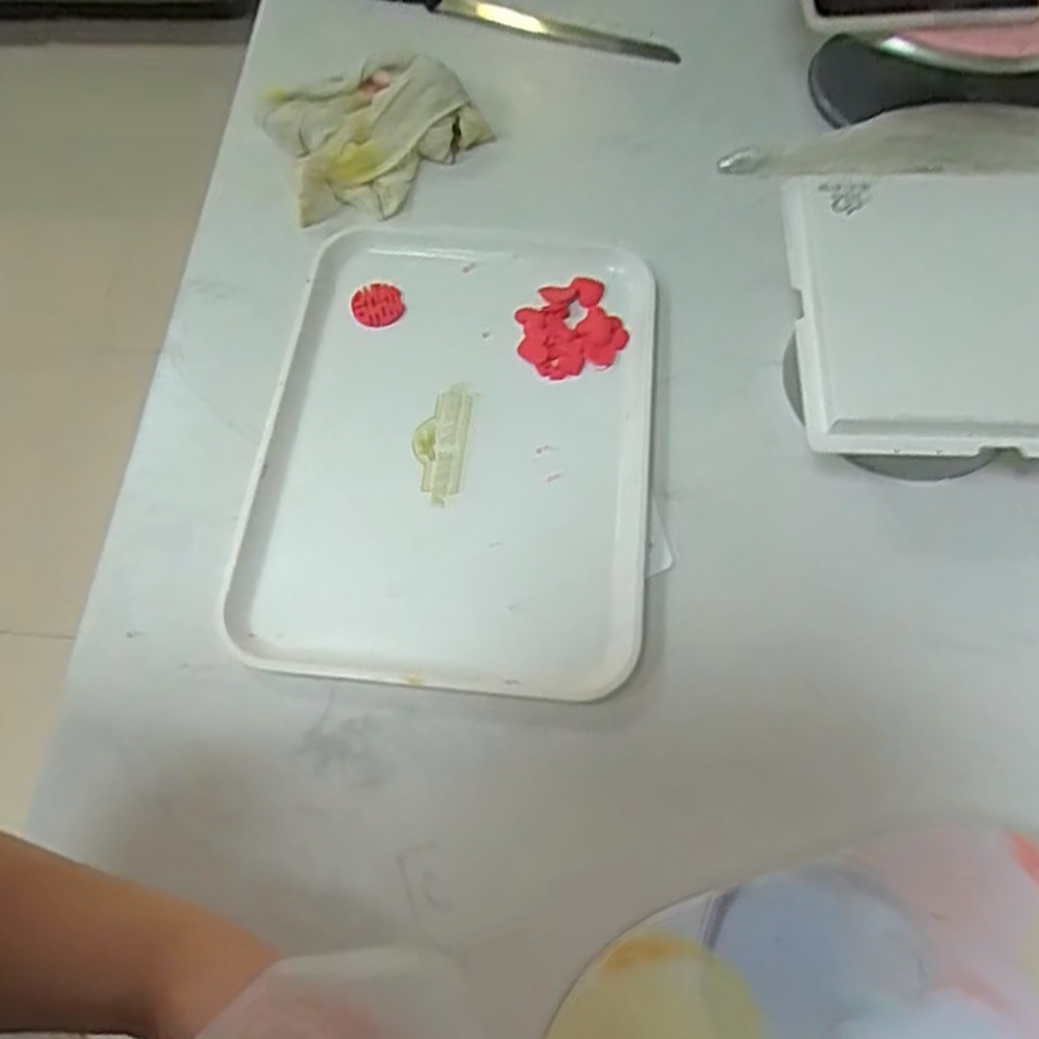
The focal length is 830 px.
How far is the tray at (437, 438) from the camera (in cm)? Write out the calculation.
Endpoints: (437, 232), (437, 688)
True size ≈ 32.8 cm
Size in the image = 688 − 232 = 456 px
Distance = focal length × true size ÷ size in the image = 830 × 32.8 ÷ 456 = 59.7 cm
